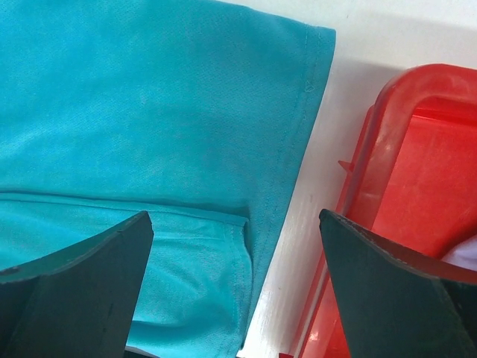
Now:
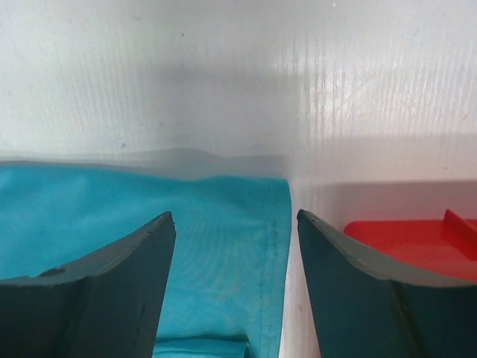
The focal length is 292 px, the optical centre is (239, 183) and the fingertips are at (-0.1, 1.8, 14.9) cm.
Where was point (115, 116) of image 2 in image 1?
out of view
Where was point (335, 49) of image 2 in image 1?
out of view
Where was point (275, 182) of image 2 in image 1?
[326, 32]
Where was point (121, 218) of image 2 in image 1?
[167, 44]
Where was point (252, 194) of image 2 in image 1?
[299, 40]
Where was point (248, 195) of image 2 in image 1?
[296, 39]
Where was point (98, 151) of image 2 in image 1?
out of view
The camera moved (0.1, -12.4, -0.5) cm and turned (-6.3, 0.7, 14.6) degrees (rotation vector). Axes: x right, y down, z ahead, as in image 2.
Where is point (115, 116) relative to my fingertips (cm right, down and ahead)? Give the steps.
Match in image 1: out of view, so can't triangulate
Depth by eye ≈ 17.1 cm
Right of the camera = (x − centre x) × depth ÷ focal length = (115 − 239) × 17.1 ÷ 292 = -7.3 cm
Down from the camera = (y − centre y) × depth ÷ focal length = (116 − 183) × 17.1 ÷ 292 = -3.9 cm
Offset = (right, down, depth) − fingertips = (-7.3, -3.9, 17.1) − (-0.1, 1.8, 14.9) = (-7.2, -5.7, 2.2) cm
Between the fingers? no
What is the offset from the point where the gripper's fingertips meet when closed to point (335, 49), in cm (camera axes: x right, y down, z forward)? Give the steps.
Match in image 1: out of view, so can't triangulate
Depth by eye ≈ 15.4 cm
Right of the camera = (x − centre x) × depth ÷ focal length = (335 − 239) × 15.4 ÷ 292 = 5.1 cm
Down from the camera = (y − centre y) × depth ÷ focal length = (49 − 183) × 15.4 ÷ 292 = -7.1 cm
Offset = (right, down, depth) − fingertips = (5.1, -7.1, 15.4) − (-0.1, 1.8, 14.9) = (5.2, -8.9, 0.5) cm
Between the fingers? no
